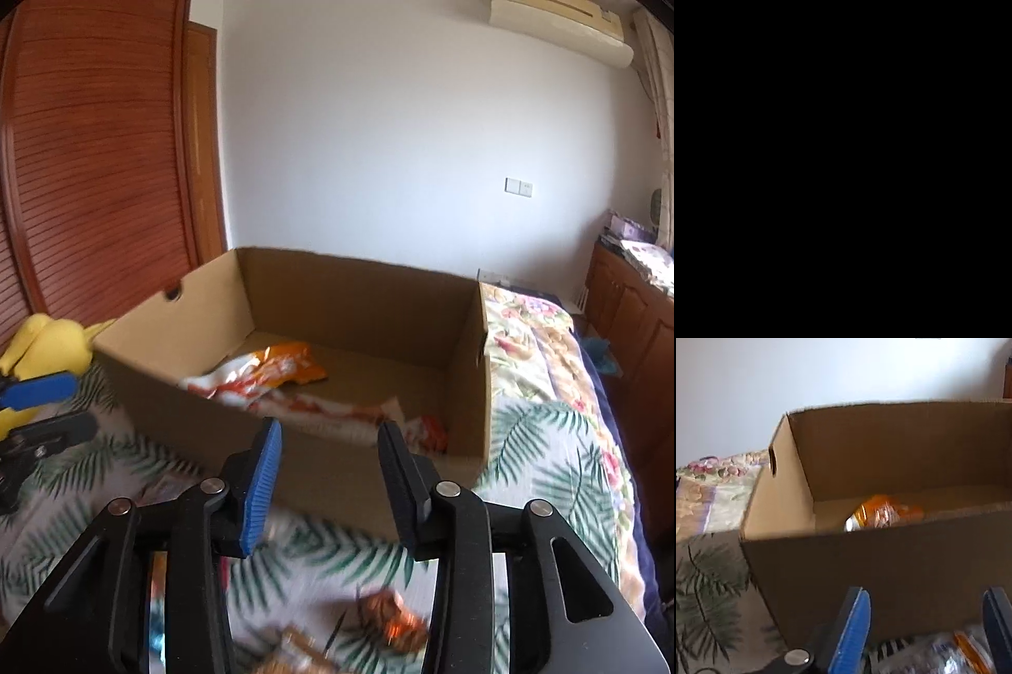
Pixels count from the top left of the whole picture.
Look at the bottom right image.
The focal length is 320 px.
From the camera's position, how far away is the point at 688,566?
34.6 centimetres

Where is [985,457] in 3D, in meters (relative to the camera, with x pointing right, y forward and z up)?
(0.190, 0.403, 0.069)

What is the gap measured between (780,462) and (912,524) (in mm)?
169

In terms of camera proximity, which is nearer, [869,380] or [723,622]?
[723,622]

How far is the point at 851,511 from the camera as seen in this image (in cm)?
39.7

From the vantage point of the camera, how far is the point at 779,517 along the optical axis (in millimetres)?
253

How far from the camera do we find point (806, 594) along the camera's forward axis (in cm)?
19.6

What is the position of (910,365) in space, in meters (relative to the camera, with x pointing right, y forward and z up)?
(0.380, 1.858, 0.894)

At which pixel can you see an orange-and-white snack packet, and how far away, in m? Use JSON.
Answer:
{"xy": [882, 515], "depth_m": 0.356}

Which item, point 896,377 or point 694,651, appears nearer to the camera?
point 694,651

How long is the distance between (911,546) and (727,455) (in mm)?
2072

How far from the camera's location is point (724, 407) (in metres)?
1.870

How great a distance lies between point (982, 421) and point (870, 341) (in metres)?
1.640

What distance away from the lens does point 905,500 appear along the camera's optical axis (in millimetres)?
410

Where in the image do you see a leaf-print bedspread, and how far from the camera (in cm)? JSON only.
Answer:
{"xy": [685, 600], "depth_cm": 30.0}

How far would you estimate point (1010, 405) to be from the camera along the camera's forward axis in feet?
1.197

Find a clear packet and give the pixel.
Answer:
[939,662]

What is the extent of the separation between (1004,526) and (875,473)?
245mm

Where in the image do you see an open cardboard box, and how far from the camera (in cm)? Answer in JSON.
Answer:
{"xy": [930, 553], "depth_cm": 18.3}

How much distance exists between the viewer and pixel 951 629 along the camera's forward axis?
0.238m

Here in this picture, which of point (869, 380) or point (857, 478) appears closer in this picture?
point (857, 478)
